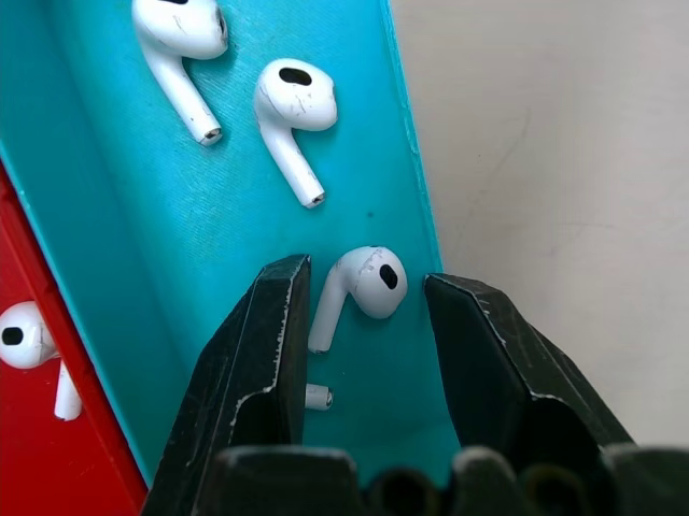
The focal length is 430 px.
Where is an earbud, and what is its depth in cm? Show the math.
Pixel: (295, 94)
Edges: (295, 59), (295, 194)
Size in the image = 194 - 59 = 135 px
Actual size ≈ 2.8 cm
Distance = focal length × actual size / size in the image = 430 × 2.8 / 135 = 8.9 cm
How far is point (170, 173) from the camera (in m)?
0.10
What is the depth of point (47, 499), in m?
0.11
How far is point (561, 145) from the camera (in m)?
0.11
